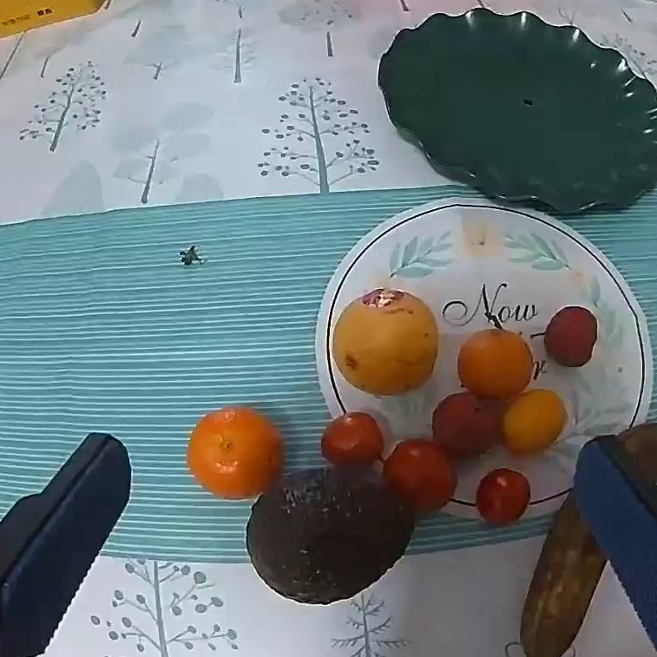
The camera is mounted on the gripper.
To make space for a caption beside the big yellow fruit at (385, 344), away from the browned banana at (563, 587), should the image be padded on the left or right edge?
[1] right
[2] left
2
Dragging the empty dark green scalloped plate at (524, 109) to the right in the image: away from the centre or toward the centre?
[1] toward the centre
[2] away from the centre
2
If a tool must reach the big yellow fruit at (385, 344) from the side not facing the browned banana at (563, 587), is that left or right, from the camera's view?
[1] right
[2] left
2
